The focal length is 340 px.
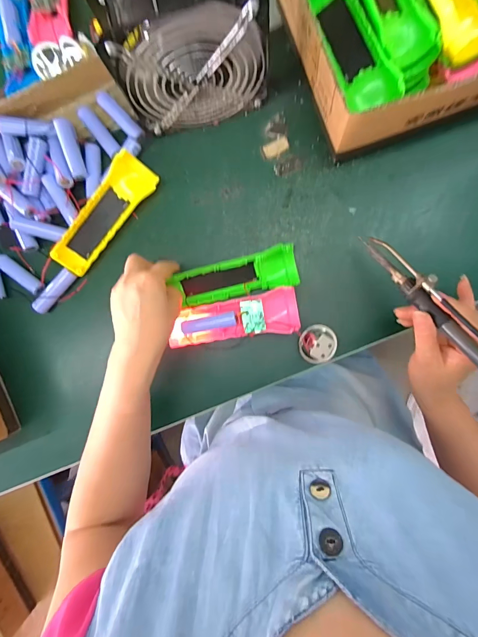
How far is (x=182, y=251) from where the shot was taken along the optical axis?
0.420 meters

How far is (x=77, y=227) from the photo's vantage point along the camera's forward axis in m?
0.412

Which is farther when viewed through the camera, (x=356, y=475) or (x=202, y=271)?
(x=202, y=271)

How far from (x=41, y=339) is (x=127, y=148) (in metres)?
0.267

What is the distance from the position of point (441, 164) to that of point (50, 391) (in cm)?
56.5

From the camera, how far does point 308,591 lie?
0.626 feet

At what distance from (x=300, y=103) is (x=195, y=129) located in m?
0.131

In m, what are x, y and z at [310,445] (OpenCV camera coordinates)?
(0.057, 0.102, 0.270)

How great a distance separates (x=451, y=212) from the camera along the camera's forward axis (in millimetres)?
389

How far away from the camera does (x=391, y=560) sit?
0.205 metres

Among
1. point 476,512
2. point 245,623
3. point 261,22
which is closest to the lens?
point 245,623

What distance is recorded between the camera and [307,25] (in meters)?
0.322

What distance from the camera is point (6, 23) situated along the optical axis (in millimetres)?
422

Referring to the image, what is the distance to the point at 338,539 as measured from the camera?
21.3cm

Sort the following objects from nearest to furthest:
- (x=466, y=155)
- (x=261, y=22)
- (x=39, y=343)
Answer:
(x=261, y=22) < (x=466, y=155) < (x=39, y=343)

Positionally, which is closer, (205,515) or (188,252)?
(205,515)

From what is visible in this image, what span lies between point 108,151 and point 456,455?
0.521m

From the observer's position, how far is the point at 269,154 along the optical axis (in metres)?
0.408

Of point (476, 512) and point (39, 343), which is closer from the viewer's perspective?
point (476, 512)

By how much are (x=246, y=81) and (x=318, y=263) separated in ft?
0.687

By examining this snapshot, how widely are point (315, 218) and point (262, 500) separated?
1.012 ft

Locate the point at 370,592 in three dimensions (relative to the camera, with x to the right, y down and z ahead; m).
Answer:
(0.074, 0.154, 0.190)

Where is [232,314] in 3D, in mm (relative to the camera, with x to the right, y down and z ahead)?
(-7, -5, 383)
